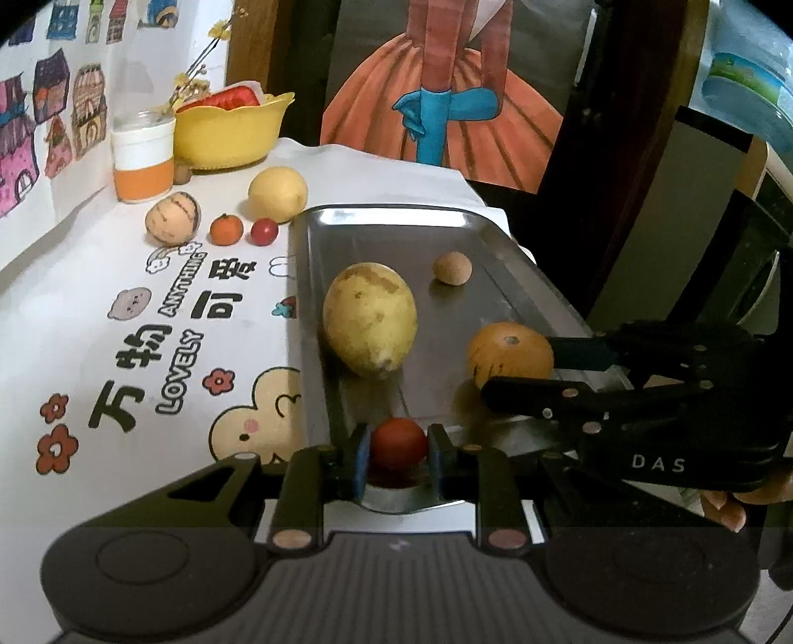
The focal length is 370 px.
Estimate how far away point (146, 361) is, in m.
0.176
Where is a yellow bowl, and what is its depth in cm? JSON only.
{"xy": [213, 137], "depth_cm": 36.1}
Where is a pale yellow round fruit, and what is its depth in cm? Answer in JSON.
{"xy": [370, 318], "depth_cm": 17.3}
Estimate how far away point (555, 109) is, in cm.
73.6
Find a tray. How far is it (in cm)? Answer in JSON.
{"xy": [433, 388], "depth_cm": 20.6}
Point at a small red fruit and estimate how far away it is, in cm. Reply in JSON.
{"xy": [397, 446], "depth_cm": 13.9}
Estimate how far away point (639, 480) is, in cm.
10.0
